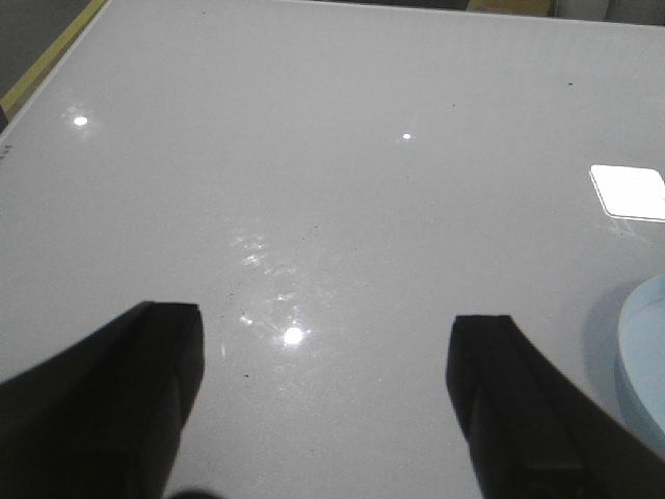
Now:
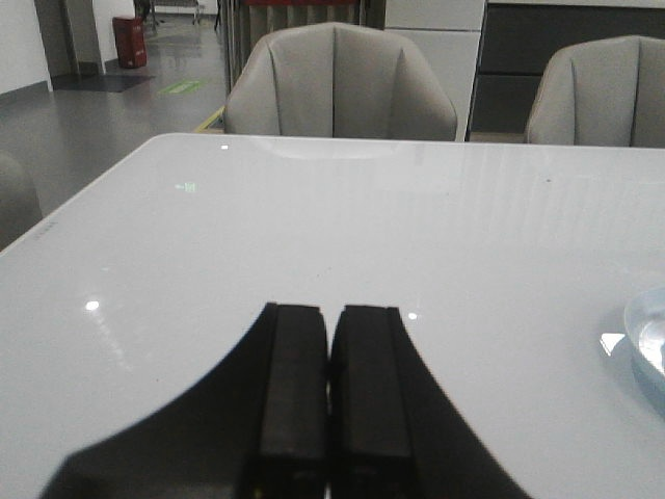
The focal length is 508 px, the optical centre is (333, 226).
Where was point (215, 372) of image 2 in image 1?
on the gripper
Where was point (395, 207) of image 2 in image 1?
[394, 128]
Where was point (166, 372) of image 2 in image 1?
hidden
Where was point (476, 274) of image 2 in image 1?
[473, 239]
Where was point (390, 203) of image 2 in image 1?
[388, 122]
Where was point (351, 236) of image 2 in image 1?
[343, 176]
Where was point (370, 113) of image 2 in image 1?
out of view
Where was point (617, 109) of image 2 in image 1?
out of view
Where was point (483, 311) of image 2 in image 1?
[476, 293]
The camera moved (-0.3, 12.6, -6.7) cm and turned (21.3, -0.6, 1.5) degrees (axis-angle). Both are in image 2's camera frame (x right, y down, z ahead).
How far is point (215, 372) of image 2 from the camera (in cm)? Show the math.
Match in image 1: it moves with the camera, so can't triangulate
Depth ≈ 8.5 cm
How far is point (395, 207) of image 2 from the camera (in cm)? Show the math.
Match in image 1: (394, 128)
Lens distortion: small
Without the rotation = (394, 128) rotated by (-21.3, 0.6, -1.5) degrees = (399, 317)
Disparity in y = 317 - 207 = 110 px
Pixels from centre = 317 - 226 = 91 px
Depth = (focal length · move down - pixels from centre · move ahead) / disparity = (508 · 12.6 - 91 · (-6.7)) / 110 = (6400.8 - (-609.7)) / 110 = 7010.5 / 110 = 63.7 cm
